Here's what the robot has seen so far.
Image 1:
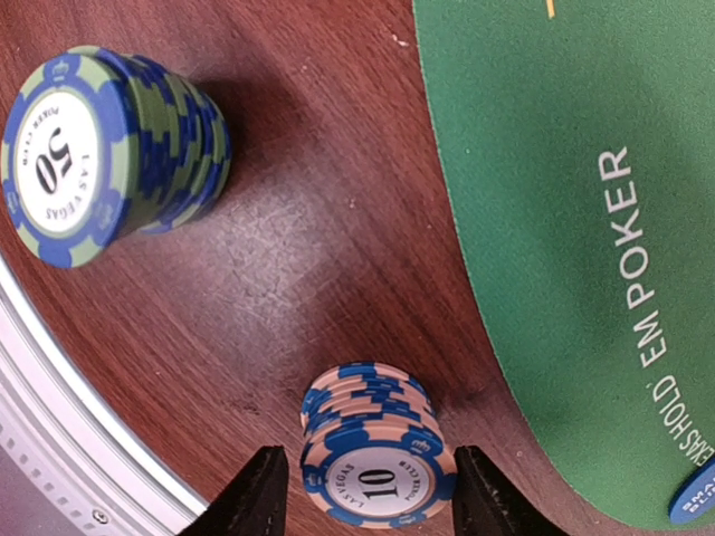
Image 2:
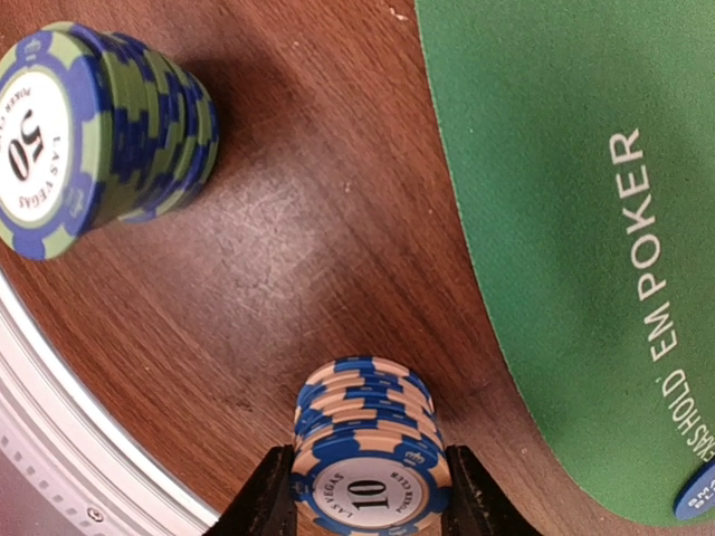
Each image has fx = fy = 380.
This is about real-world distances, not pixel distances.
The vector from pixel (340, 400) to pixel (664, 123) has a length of 0.11m.
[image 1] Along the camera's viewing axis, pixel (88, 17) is 0.08m out.
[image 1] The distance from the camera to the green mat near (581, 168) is 0.08m.
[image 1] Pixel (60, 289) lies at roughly 0.11m from the camera.
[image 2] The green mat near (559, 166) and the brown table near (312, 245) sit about 0.06m from each other.
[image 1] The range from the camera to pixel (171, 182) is 0.07m.
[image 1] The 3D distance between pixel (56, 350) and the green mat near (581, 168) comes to 0.19m.
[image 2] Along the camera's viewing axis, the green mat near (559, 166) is 0.08m out.
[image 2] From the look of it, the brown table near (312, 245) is 0.09m from the camera.
